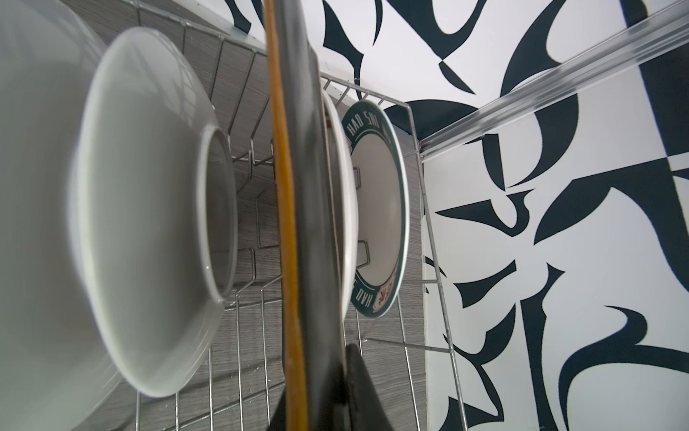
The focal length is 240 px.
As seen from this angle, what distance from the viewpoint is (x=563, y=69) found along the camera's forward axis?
364 millimetres

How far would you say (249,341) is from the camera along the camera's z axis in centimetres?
26.2

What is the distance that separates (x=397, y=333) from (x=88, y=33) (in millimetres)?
437

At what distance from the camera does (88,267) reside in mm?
75

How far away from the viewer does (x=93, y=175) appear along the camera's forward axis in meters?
0.08

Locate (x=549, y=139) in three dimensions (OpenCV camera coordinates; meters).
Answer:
(0.351, -0.118, 0.383)

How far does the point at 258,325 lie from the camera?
0.27 metres

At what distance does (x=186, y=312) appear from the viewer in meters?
0.12

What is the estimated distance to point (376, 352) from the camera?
0.35m

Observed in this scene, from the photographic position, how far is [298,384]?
0.06 metres

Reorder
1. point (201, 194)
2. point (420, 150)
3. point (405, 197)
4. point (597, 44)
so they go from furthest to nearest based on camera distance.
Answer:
point (420, 150) > point (597, 44) > point (405, 197) > point (201, 194)

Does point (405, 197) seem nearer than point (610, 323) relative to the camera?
Yes

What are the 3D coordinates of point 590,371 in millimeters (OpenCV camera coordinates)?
(326, 178, 300)

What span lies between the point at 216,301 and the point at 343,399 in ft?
0.35

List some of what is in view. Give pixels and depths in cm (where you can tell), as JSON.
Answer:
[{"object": "teal-rimmed lettered plate", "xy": [376, 208]}, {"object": "dark plate", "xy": [301, 187]}, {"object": "plain white plate", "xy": [149, 208], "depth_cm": 9.5}]

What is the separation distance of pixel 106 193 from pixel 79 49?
88mm

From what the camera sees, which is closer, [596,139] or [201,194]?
[201,194]

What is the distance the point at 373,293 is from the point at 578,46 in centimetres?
44.3
